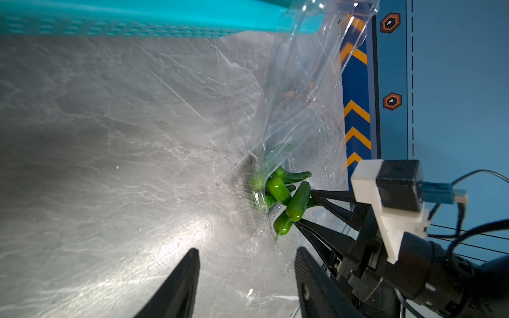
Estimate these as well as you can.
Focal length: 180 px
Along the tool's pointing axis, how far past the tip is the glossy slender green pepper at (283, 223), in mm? 124 millimetres.
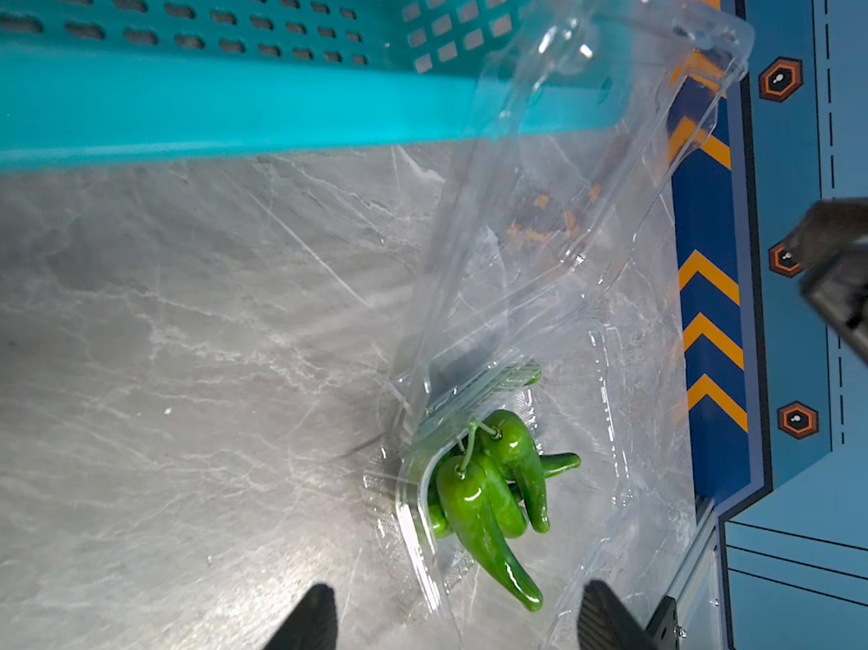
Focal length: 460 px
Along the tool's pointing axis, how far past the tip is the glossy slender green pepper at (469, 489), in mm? 107 millimetres.
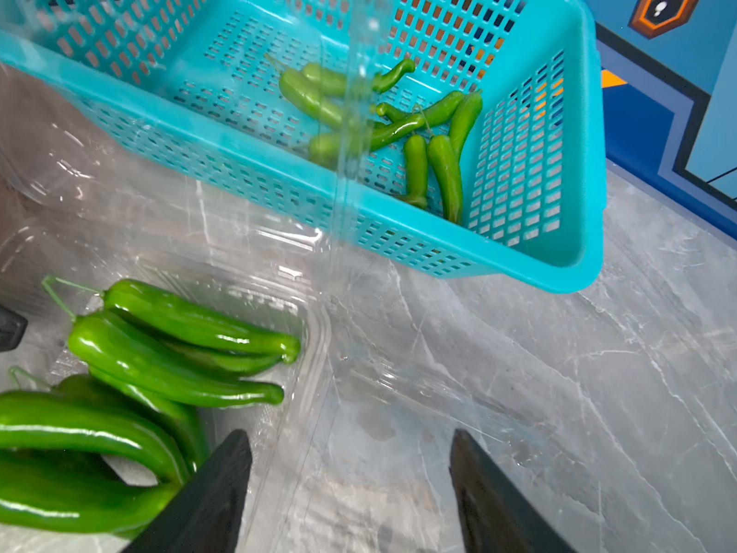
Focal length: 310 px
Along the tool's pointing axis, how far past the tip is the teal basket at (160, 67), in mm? 238 millimetres.
